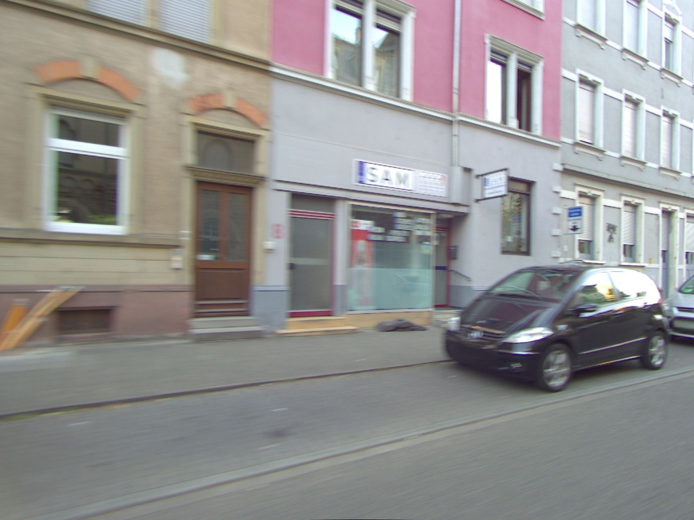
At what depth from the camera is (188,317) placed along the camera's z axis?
7710mm

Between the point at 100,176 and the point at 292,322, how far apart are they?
6.97 metres

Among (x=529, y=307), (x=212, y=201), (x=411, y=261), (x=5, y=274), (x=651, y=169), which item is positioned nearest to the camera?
(x=529, y=307)

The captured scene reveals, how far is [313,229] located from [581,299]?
17.4 feet

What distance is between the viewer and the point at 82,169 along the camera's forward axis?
1128cm

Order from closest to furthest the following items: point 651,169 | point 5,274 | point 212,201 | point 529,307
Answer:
point 529,307, point 5,274, point 212,201, point 651,169

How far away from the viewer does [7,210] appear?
6.53 metres

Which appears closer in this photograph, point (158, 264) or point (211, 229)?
point (158, 264)

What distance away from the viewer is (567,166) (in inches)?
506

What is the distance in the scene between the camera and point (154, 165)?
7.46m

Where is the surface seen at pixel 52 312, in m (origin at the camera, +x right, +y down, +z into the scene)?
(-4.57, 0.78, 6.82)

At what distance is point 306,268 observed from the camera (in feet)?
29.5

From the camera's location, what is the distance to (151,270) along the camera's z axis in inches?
293

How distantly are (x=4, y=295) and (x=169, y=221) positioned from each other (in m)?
2.49

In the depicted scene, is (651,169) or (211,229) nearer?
(211,229)

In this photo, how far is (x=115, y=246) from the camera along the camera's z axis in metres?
7.17

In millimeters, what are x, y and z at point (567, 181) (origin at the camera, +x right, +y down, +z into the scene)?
(6879, -2359, 13059)

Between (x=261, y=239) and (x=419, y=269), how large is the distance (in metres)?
4.07

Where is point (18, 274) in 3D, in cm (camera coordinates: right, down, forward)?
(-487, 21, 657)

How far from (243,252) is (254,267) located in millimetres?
378

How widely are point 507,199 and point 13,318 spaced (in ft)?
38.5

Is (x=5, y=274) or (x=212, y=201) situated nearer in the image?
(x=5, y=274)

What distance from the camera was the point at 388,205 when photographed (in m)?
9.79
